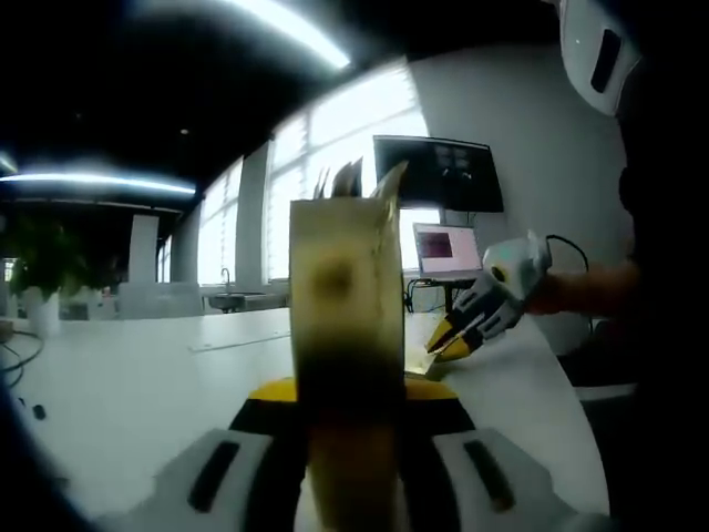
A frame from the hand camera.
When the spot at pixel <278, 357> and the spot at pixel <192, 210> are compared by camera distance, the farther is the spot at pixel <192, 210>.
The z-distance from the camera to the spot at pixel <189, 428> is 5 inches.
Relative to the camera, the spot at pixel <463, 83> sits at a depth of 43 inches.
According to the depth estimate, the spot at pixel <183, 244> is 170 inches from the camera.
